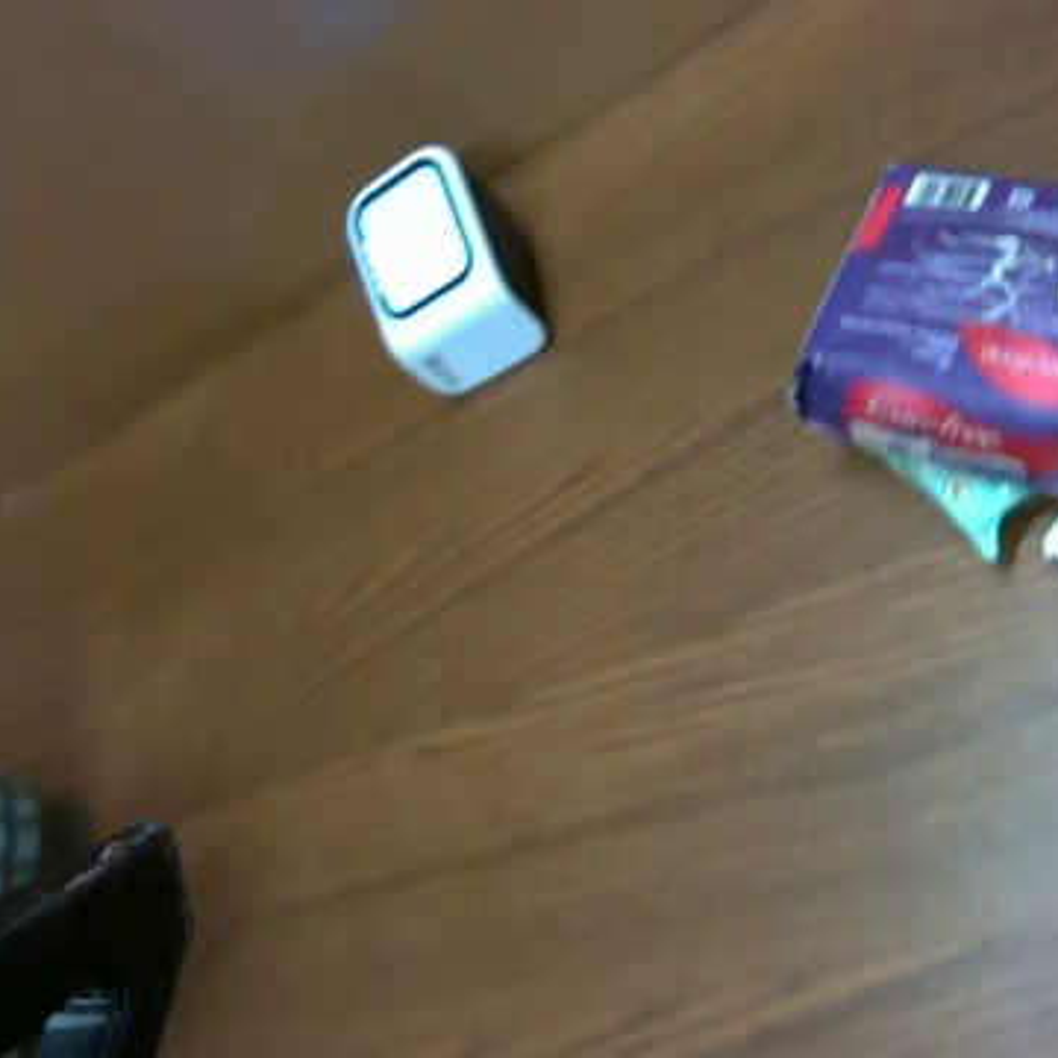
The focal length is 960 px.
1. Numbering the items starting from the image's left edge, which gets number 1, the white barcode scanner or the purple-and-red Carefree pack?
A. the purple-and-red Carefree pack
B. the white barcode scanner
B.
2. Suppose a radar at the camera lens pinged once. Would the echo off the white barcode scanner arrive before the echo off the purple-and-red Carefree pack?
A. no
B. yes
A.
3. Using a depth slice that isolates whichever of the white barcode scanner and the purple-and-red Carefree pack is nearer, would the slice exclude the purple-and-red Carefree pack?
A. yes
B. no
B.
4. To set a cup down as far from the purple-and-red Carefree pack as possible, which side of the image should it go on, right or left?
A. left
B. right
A.
